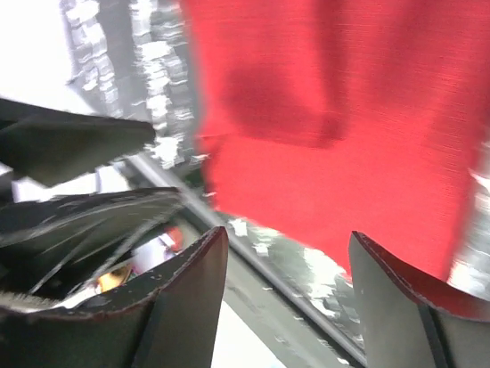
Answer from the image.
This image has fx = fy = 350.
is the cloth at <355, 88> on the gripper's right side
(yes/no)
yes
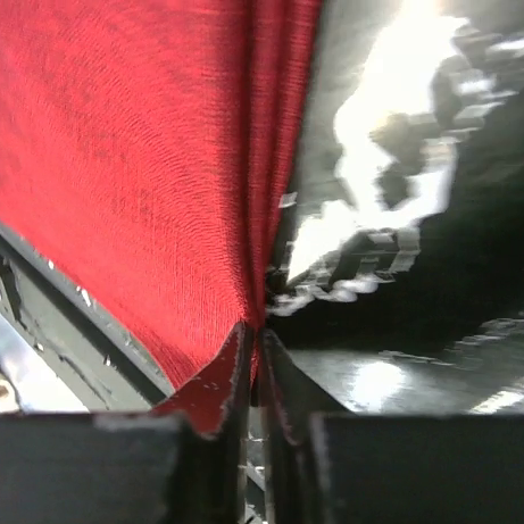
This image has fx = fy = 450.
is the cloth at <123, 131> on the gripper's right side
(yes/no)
no
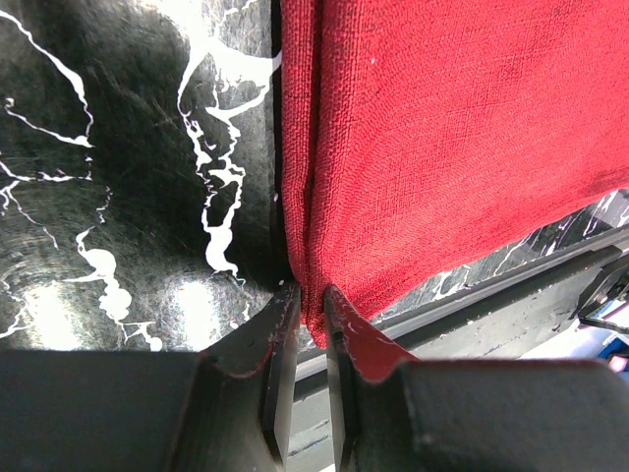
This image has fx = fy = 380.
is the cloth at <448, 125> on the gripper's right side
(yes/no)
yes
